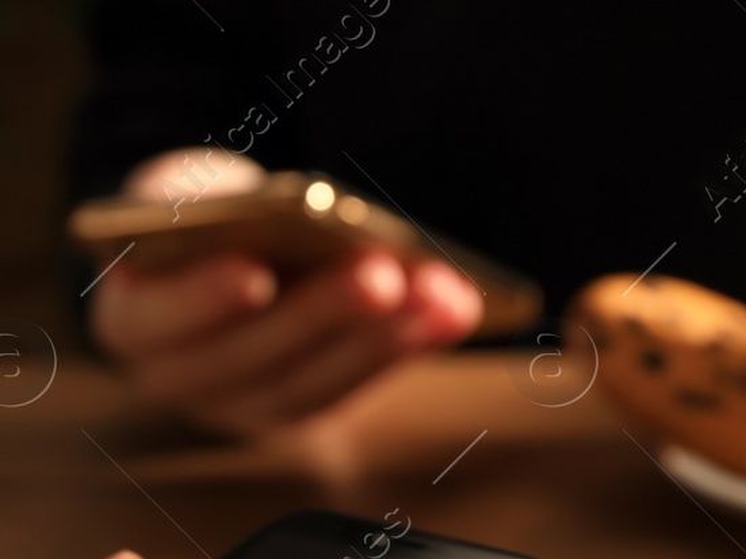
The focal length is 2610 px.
> So how far away from us is the gold phone at pixel column 293, row 236 in this picture? Roughly is fine.
roughly 64 cm
